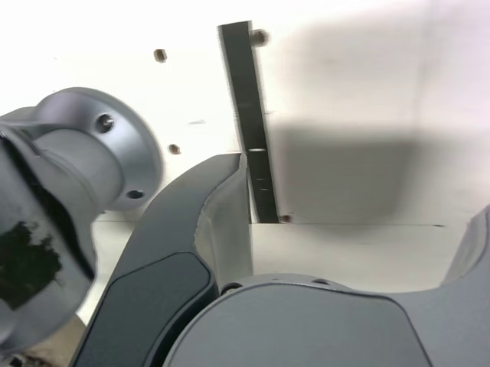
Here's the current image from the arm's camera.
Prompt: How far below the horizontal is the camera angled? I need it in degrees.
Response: 54°.

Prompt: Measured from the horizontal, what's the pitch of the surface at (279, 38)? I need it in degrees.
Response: 0°.

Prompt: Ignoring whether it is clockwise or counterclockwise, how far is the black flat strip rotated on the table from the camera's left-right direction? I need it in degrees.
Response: 79°.

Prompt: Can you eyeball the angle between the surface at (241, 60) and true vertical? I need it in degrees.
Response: 90°.

